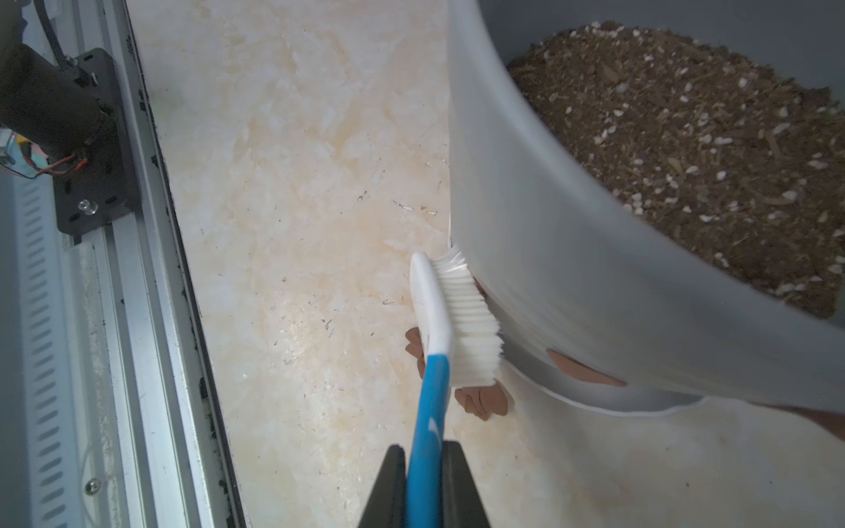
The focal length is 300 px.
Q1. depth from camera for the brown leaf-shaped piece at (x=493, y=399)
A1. I'd estimate 19.9 cm.

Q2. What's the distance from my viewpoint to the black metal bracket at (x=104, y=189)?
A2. Around 27.3 cm.

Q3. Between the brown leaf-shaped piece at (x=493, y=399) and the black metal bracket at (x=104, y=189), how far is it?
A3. It comes to 38.0 cm.

